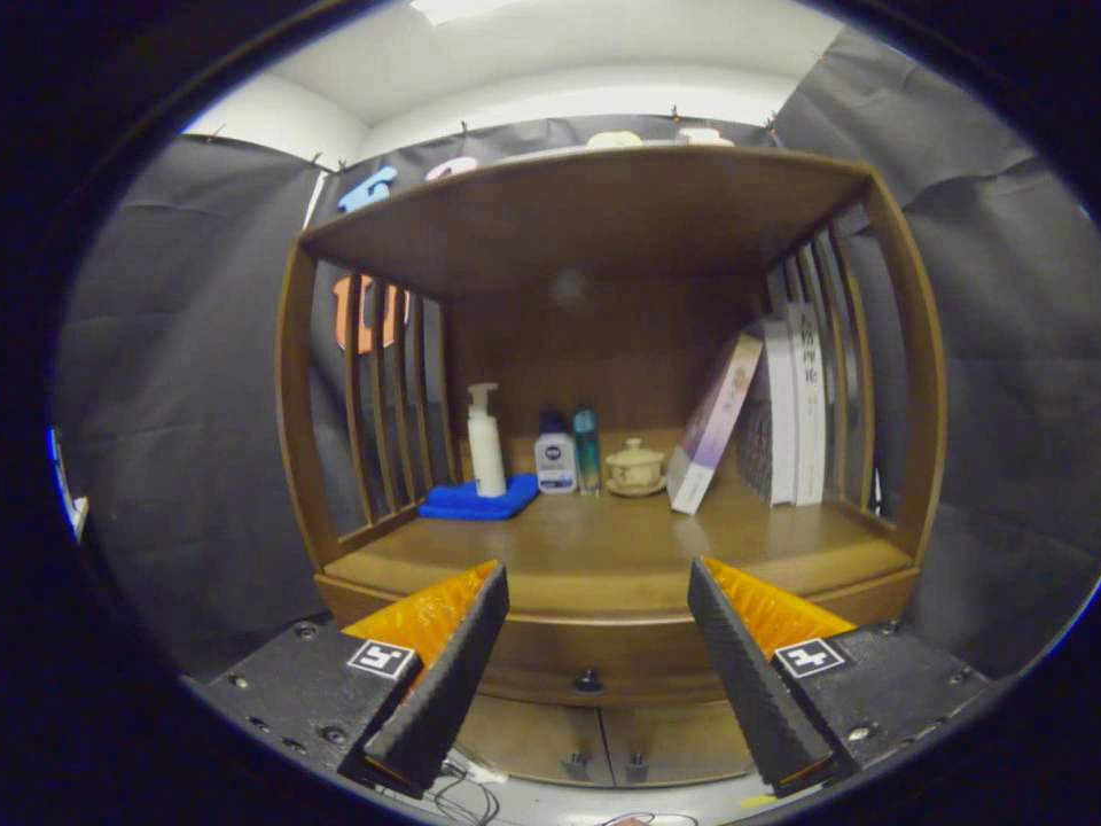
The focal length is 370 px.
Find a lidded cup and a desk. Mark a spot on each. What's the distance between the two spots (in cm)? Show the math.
Lidded cup: at (637, 469), depth ≈ 48.8 cm
Desk: at (607, 558), depth ≈ 32.2 cm
Difference across the image ≈ 8.1 cm
Depth difference = 48.8 − 32.2 = 16.6 cm
Straight-line distance = √(difference across the image² + depth difference²) = √(8.1² + 16.6²) = 18.5 cm
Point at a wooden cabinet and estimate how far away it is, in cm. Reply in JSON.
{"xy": [607, 217], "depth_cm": 32.1}
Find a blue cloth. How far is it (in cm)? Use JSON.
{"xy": [473, 505], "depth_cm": 44.3}
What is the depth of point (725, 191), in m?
0.26
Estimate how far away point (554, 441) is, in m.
0.54
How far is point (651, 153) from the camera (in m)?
0.20
